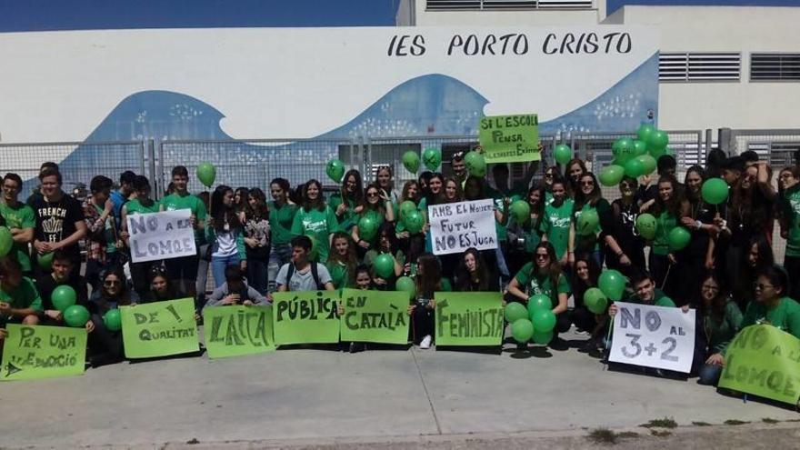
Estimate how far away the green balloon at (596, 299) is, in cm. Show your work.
Opposite edges: (595, 287), (595, 314)
Physical span ≈ 24.8 cm
Span in pixels = 314 - 287 = 27 px
Focal length ≈ 650 px
Distance from the camera = focal length * physical span / span in pixels = 650 * 24.8 / 27 = 597.0 cm
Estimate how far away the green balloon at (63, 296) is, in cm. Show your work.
Opposite edges: (50, 298), (77, 298)
Physical span ≈ 24.5 cm
Span in pixels = 77 - 50 = 27 px
Distance from the camera = focal length * physical span / span in pixels = 650 * 24.5 / 27 = 589.8 cm
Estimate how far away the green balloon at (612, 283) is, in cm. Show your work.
Opposite edges: (613, 269), (613, 301)
Physical span ≈ 28.6 cm
Span in pixels = 301 - 269 = 32 px
Distance from the camera = focal length * physical span / span in pixels = 650 * 28.6 / 32 = 580.9 cm
